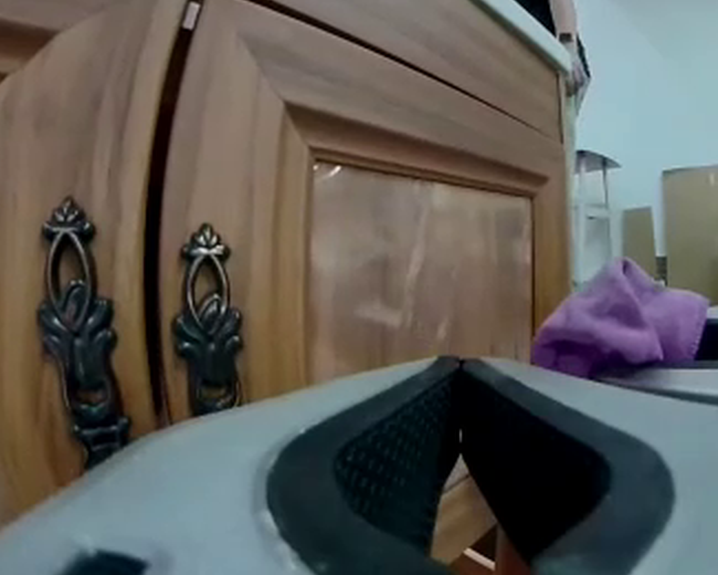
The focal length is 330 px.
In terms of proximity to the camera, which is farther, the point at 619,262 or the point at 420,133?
the point at 619,262

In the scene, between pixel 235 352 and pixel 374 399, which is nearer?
pixel 374 399

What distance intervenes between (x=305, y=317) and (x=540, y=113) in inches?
8.87

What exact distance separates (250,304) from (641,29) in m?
2.812

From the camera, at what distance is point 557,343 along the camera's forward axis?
166 mm

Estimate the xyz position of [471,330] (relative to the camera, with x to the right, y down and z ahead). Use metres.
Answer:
(0.063, 0.027, 0.190)

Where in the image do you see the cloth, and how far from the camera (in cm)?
(626,319), 14.0 cm

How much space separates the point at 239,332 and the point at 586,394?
4.05 inches

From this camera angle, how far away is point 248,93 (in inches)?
4.00

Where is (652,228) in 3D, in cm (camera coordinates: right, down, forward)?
(176.5, -26.6, 151.0)

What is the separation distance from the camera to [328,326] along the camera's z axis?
138 millimetres

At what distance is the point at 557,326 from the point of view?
0.159 m

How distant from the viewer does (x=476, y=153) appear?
16.6 cm

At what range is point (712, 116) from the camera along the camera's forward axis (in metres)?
1.083

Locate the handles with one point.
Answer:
(82, 337)

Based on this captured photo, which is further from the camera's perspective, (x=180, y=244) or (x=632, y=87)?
(x=632, y=87)

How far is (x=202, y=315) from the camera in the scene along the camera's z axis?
105mm

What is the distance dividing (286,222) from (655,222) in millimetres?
2301

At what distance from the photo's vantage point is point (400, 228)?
0.498 ft
